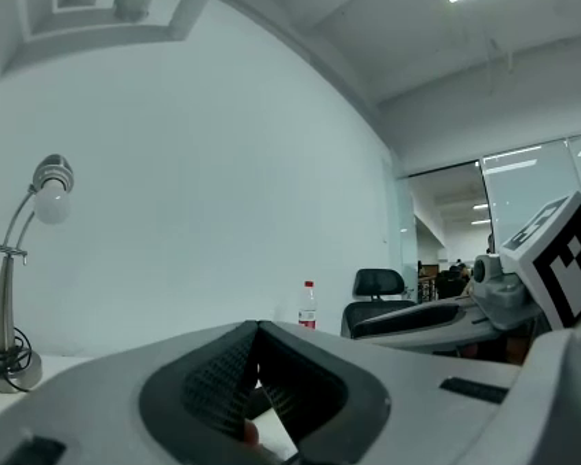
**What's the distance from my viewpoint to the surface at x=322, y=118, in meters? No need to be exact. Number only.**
1.21

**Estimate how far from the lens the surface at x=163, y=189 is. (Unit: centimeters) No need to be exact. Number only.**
52

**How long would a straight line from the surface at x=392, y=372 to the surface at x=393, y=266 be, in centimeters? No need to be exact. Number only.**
203

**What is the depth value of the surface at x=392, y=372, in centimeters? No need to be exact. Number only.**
6

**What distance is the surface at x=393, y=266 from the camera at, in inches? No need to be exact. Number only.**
73

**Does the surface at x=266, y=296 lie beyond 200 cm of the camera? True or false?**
false

